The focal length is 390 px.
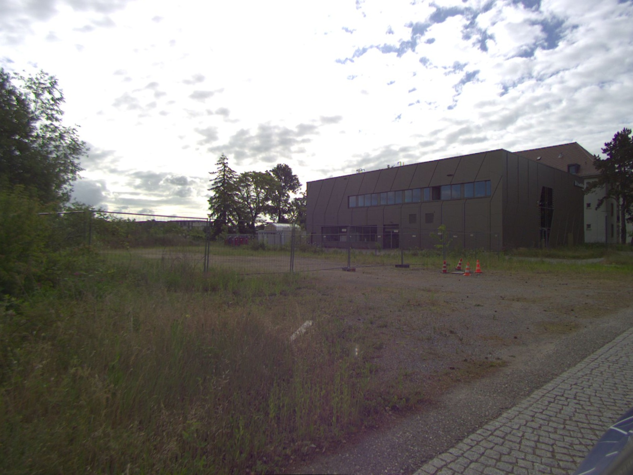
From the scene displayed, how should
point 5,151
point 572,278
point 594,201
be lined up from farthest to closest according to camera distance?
point 594,201 > point 572,278 > point 5,151

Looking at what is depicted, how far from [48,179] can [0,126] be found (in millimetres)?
1742

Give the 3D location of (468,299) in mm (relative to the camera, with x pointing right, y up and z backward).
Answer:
(3713, -1450, -9728)

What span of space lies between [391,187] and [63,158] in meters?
41.1

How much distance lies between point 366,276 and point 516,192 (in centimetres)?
3290

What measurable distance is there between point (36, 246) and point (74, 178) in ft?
21.3

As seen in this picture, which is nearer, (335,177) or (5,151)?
(5,151)

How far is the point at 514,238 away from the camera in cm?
4041

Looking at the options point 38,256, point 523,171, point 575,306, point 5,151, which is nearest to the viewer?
point 38,256

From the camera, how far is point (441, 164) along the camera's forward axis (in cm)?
4397

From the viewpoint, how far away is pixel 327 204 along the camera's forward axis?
57.6 m

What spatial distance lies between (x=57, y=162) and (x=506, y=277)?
1594 cm

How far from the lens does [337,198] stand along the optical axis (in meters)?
56.0

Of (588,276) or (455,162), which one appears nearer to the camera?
(588,276)

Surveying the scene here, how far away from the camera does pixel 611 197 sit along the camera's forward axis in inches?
2603

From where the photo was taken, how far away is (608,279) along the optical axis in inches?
594

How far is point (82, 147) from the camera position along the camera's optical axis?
12735mm

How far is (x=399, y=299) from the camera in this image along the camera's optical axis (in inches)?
362

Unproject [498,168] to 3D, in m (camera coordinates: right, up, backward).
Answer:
(18.02, 6.64, -39.35)

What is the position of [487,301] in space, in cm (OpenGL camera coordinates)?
(403, -144, -938)

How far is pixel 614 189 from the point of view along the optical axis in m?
59.2

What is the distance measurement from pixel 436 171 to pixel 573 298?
36.2 meters

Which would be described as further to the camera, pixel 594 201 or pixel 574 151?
pixel 574 151
